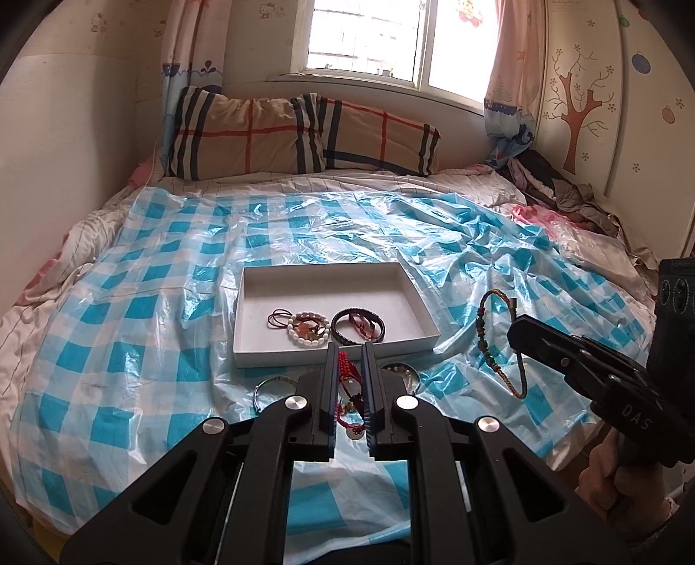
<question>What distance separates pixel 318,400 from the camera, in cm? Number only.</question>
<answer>8</answer>
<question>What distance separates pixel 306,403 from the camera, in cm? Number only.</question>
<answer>8</answer>
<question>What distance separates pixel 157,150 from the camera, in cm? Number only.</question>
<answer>78</answer>
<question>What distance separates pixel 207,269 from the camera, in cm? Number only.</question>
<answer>49</answer>
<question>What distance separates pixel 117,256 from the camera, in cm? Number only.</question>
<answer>48</answer>
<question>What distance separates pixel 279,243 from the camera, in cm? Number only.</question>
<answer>59</answer>
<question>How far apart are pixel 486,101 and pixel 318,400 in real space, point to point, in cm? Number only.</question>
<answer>159</answer>
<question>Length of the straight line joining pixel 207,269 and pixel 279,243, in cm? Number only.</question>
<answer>17</answer>
